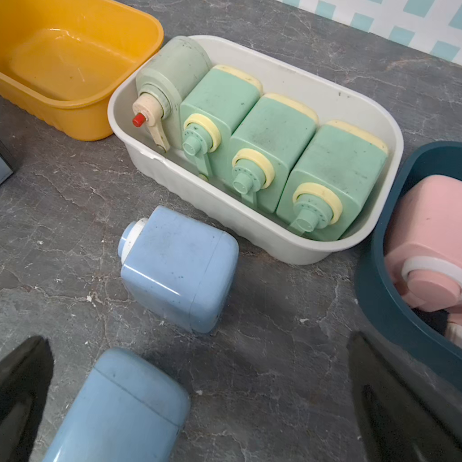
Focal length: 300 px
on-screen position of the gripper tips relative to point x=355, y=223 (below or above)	below
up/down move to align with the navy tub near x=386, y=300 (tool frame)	5.9 cm down
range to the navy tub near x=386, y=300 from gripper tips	15.8 cm
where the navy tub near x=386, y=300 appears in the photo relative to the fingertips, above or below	above
